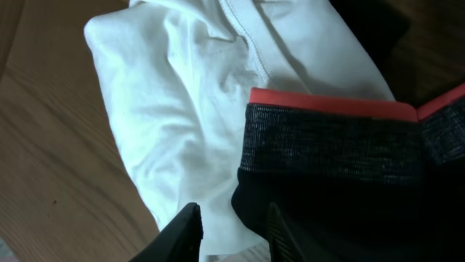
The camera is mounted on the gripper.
How far sideways must you move the gripper to be aligned with the white garment at (184, 52), in centimetres? Positive means left.
3.5
How far forward is the white garment at (184, 52), measured from the fingertips along where the gripper points, in centimetres?
10.7
Camera frame question: should the TCP go up or down to point at the white garment at (184, 52)?
up
